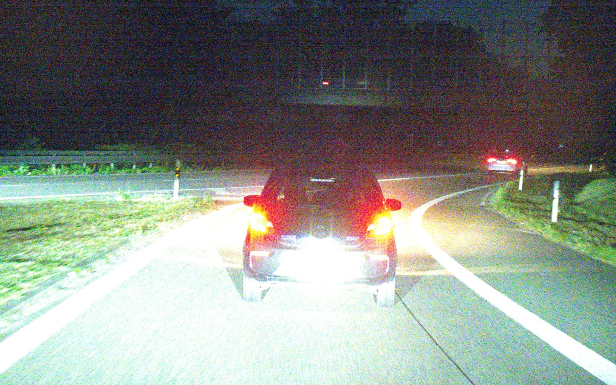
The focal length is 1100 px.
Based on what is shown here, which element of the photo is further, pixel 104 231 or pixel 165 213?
pixel 165 213

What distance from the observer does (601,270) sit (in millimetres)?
17373

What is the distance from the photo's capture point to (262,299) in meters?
10.8

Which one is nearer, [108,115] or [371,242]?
[371,242]

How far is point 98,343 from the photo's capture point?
8.98 meters

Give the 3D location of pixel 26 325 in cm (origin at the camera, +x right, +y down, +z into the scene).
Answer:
(-250, 121, 983)

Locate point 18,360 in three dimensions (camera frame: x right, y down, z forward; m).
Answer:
(-2.15, 1.28, 8.23)

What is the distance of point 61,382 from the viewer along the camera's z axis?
294 inches

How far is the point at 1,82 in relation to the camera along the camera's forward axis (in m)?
61.8

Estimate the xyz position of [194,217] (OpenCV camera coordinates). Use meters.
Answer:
(-2.36, 0.61, 23.31)

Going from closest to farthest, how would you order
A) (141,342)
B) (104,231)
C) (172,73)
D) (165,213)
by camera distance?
(141,342), (104,231), (165,213), (172,73)

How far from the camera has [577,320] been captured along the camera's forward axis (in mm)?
11353

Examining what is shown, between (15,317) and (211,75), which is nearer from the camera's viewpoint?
(15,317)

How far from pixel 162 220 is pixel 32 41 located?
49.9 metres

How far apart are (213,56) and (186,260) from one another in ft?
212

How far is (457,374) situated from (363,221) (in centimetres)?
251

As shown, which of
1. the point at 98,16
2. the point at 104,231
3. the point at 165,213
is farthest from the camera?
the point at 98,16

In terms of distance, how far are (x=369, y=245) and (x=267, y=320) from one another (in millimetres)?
1210

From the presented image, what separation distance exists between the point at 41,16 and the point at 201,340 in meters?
60.0

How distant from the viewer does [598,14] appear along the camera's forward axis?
121 feet

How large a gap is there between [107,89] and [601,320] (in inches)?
2426

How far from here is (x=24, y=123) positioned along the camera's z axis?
232 ft

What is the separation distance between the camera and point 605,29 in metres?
37.6
